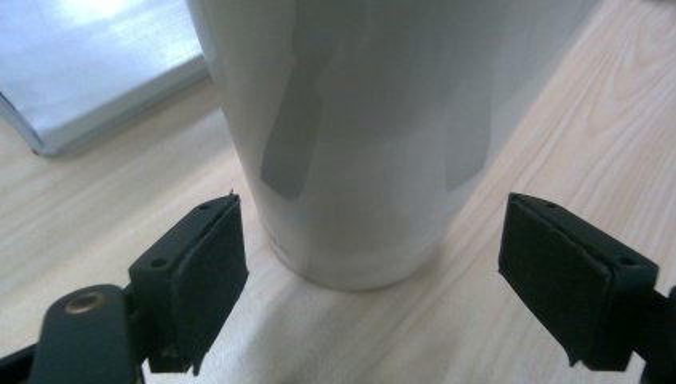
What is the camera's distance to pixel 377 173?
0.078m

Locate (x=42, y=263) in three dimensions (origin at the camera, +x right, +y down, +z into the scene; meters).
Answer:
(-0.116, 0.028, 0.135)

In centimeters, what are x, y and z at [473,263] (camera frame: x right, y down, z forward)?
(5.7, 3.0, 14.5)

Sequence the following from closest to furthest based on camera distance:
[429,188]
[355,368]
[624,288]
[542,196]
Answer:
1. [624,288]
2. [429,188]
3. [355,368]
4. [542,196]

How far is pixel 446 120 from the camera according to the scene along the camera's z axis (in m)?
0.069

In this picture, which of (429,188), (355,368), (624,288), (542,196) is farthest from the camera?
(542,196)

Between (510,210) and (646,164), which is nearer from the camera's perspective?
(510,210)

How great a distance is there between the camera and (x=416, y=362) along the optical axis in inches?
4.85

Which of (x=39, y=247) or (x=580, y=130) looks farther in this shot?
(x=580, y=130)

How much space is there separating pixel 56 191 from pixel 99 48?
0.090 meters

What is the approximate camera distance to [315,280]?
0.440 feet

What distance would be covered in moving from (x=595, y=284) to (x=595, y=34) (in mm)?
262

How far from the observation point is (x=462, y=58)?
0.057 metres

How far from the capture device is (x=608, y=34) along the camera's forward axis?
0.247 metres

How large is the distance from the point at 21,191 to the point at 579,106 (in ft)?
0.954

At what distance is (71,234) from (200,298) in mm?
108

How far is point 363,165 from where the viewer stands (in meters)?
0.076

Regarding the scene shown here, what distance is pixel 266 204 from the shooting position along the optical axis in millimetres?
102

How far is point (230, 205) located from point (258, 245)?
6.1cm

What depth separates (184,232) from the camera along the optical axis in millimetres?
73

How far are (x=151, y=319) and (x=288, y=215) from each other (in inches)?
1.84

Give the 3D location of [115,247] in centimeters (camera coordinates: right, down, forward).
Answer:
(-9.0, 2.2, 14.0)

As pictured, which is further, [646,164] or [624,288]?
[646,164]
